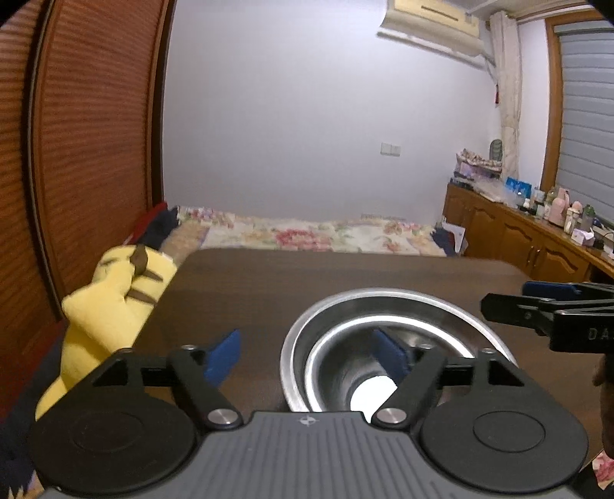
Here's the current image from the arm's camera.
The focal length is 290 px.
**Question:** Give the 3D distance separating the dark wooden bench at (307, 276) and the yellow plush toy at (111, 307).
(a) 0.33 m
(b) 0.69 m
(c) 0.16 m
(d) 1.41 m
**Answer:** a

**Question:** What's the depth of the dark wooden bench at (307, 276) in this frame?
(a) 0.43 m
(b) 0.29 m
**Answer:** a

**Question:** Checking: how far is the yellow plush toy at (111, 307) from my camera right now?
(a) 0.55 m
(b) 0.28 m
(c) 0.39 m
**Answer:** c

**Question:** Which is the more distant of the surface at (239, 222) and the surface at (273, 374)?
(a) the surface at (239, 222)
(b) the surface at (273, 374)
**Answer:** a

**Question:** How far away does the surface at (161, 100) sit from the point where this was shot?
(a) 0.51 m
(b) 1.01 m
**Answer:** b

